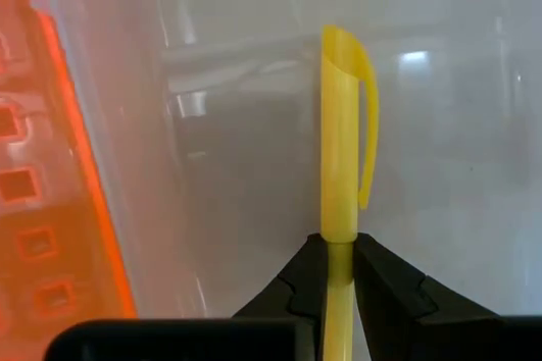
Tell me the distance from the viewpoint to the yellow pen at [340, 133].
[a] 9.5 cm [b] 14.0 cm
a
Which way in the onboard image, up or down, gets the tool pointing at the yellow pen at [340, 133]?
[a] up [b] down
a
